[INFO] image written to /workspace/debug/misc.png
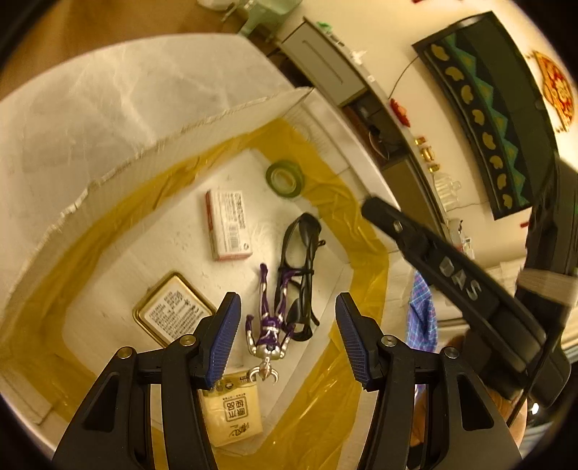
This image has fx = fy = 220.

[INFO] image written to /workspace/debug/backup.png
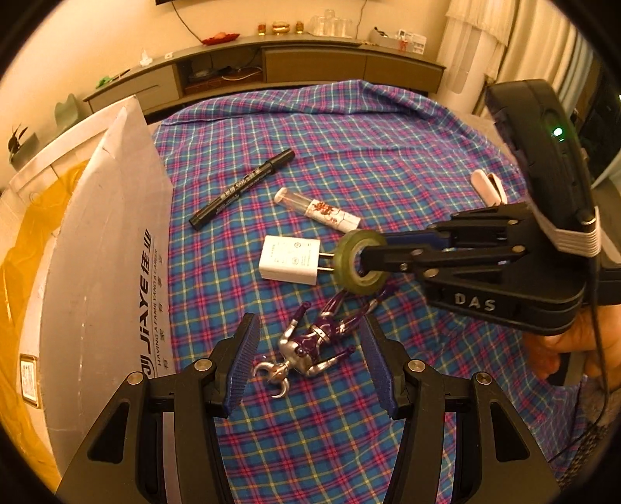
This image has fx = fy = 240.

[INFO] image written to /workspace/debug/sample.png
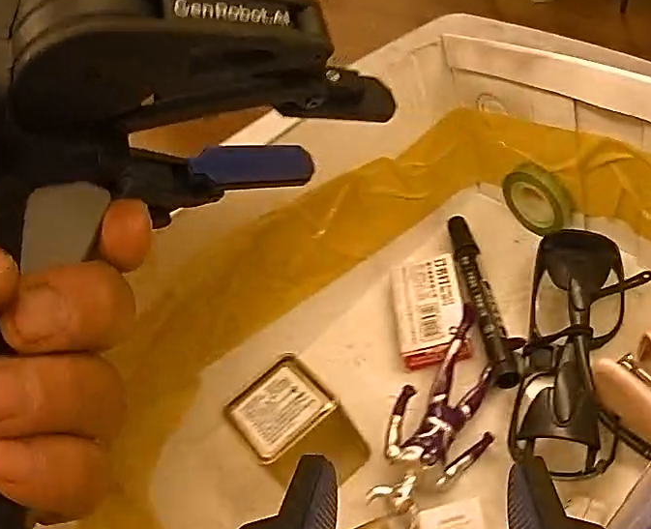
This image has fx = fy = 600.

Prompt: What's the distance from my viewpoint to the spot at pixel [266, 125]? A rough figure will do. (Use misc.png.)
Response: 20 cm

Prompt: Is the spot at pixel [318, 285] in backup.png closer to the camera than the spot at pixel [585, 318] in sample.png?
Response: yes

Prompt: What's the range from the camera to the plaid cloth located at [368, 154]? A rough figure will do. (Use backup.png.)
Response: 27 cm

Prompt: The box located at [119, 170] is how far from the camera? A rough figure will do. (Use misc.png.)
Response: 6 cm

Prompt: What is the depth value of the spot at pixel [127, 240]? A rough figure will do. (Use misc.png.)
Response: 14 cm

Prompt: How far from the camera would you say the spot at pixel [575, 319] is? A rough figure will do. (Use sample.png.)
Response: 26 cm

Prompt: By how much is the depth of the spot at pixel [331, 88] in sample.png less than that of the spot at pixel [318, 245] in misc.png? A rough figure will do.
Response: 10 cm

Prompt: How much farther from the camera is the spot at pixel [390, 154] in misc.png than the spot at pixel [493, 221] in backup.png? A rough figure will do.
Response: 126 cm

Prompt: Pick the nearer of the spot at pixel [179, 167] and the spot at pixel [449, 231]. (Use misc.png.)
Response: the spot at pixel [179, 167]

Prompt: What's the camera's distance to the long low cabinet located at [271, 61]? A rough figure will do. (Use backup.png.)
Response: 94 cm

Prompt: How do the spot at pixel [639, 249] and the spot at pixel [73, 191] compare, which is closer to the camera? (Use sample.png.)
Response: the spot at pixel [73, 191]

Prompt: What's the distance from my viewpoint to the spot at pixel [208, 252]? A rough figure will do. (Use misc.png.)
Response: 20 cm

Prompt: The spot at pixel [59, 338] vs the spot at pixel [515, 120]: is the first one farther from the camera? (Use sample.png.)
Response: no

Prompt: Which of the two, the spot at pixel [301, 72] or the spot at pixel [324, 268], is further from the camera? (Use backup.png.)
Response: the spot at pixel [301, 72]

